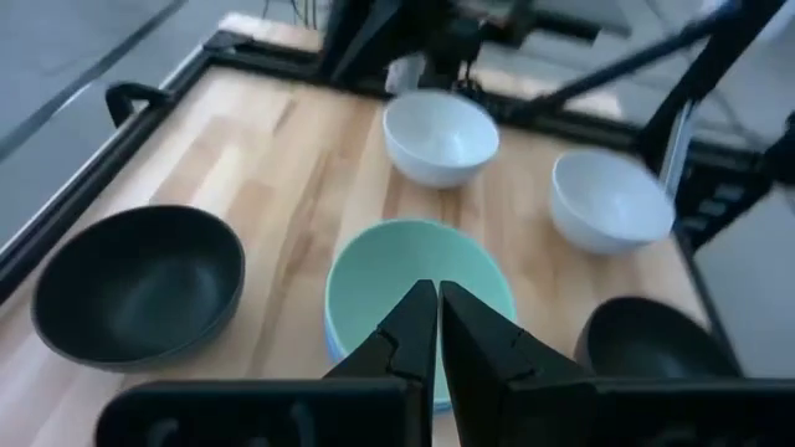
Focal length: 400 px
(1) How much is the width of the white bowl at column 440, row 129? Report lengths in millimetres. Digits only.
Solution: 149
(2) what is distance of the mint green bowl at column 406, row 250 to the camera
Report lengths in millimetres. Digits only.
Solution: 335
(3) Of the carried black bowl at column 137, row 298 and the white bowl at column 440, row 129, which is a longer way from the camera?
Solution: white bowl
